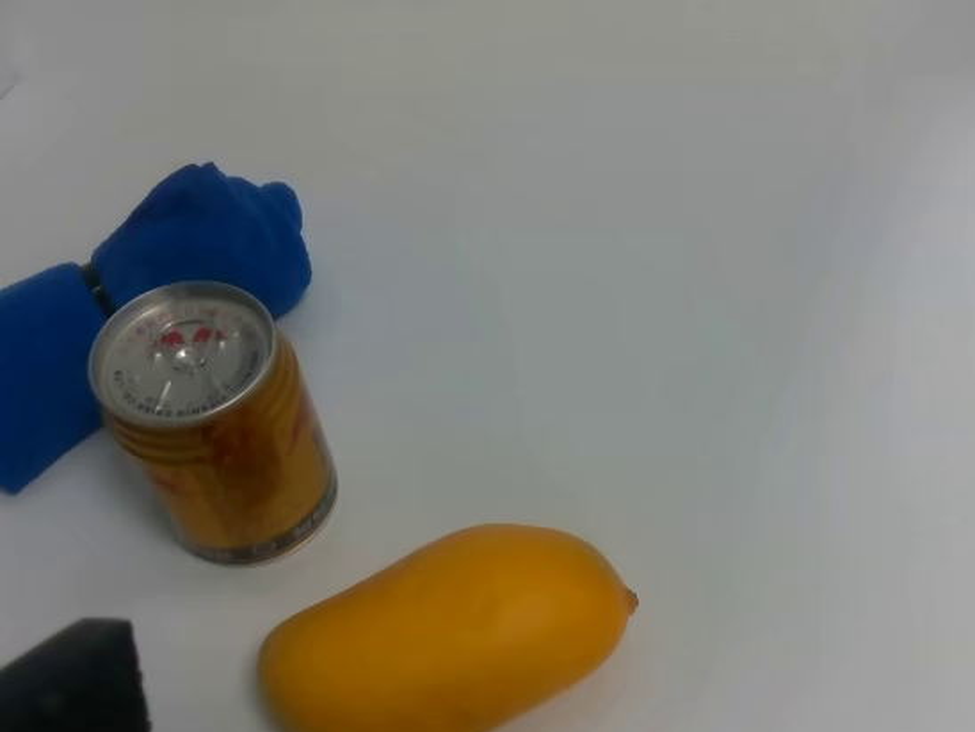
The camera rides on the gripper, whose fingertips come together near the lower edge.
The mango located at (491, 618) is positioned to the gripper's left.
